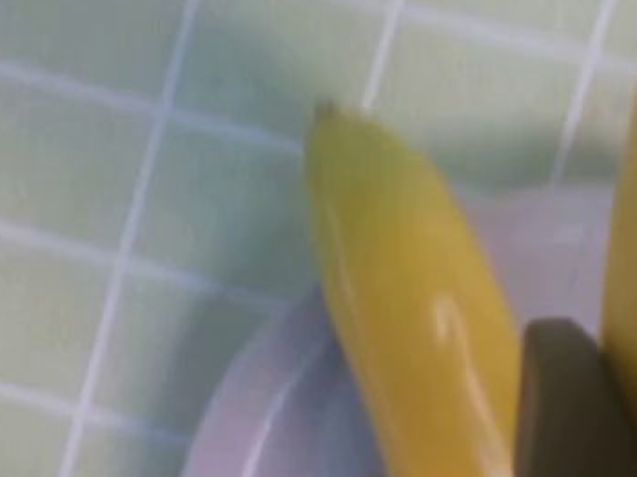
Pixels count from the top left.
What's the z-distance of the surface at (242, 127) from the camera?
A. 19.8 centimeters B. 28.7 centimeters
B
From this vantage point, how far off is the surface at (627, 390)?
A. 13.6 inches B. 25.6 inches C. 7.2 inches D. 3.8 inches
D
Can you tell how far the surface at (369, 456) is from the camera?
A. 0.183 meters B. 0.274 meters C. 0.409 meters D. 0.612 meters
B
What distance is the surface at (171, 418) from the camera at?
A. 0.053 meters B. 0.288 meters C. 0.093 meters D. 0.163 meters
B
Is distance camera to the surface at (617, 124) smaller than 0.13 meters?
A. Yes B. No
B
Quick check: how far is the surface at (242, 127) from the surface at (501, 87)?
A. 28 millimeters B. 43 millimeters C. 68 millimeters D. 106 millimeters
C
